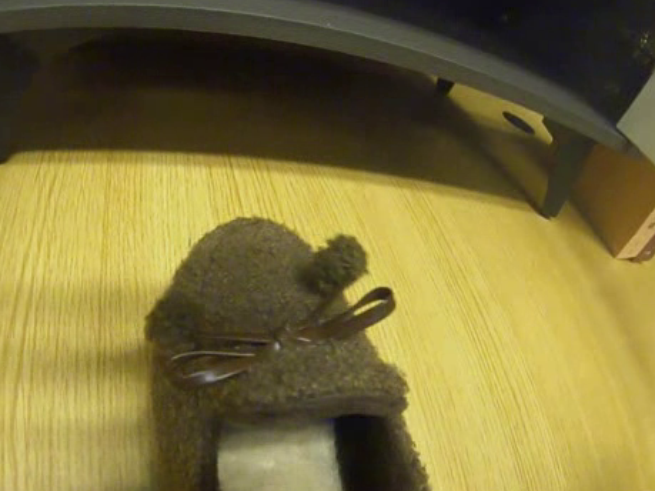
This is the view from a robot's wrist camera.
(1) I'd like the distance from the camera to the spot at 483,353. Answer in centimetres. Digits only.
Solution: 26.5
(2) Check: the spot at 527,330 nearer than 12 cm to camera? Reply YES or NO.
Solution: NO.
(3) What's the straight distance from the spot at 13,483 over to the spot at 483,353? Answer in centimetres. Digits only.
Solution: 26.1
